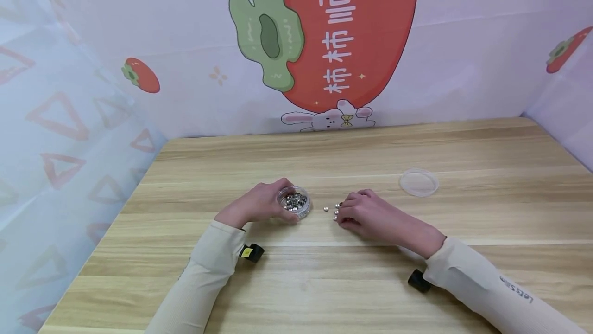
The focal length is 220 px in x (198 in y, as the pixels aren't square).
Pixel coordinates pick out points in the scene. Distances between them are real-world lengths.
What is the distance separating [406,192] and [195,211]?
1.509 feet

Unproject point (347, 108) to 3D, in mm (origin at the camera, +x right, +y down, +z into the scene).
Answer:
(112, -160, 534)

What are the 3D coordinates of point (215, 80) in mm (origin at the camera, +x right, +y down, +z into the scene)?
(-203, -225, 512)

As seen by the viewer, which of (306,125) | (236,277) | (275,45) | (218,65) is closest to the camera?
(236,277)

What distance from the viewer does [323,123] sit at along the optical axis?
0.580 meters

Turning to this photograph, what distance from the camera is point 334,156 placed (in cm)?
55.0

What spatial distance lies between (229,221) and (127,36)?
1.590 ft

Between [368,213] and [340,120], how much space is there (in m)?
0.319

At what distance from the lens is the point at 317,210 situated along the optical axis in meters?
0.448

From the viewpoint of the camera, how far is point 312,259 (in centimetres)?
38.2

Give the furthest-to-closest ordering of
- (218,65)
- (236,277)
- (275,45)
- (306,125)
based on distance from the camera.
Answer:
(306,125)
(218,65)
(275,45)
(236,277)

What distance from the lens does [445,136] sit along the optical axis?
0.544m

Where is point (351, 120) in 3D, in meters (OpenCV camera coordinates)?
(0.130, -0.136, 0.571)

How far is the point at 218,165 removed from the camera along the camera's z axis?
1.895ft

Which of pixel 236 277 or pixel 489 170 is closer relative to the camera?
pixel 236 277

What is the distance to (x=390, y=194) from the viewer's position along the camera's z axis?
1.486 ft

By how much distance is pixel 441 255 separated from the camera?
27.9 cm

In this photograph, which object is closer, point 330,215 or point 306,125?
point 330,215

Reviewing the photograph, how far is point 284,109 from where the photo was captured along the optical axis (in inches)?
21.52

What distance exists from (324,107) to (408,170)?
0.254m

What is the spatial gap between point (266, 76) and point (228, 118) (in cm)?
17.8

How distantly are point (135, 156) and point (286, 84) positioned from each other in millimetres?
454

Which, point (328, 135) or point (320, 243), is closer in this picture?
point (320, 243)
